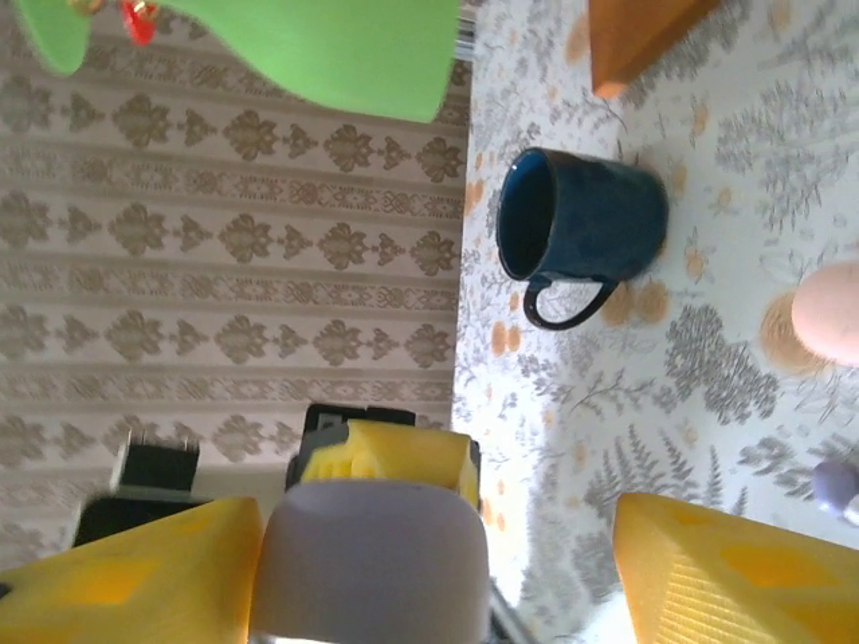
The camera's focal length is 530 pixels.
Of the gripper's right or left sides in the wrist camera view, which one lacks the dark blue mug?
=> left
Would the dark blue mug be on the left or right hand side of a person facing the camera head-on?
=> left
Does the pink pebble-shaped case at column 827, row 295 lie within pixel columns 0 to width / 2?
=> no
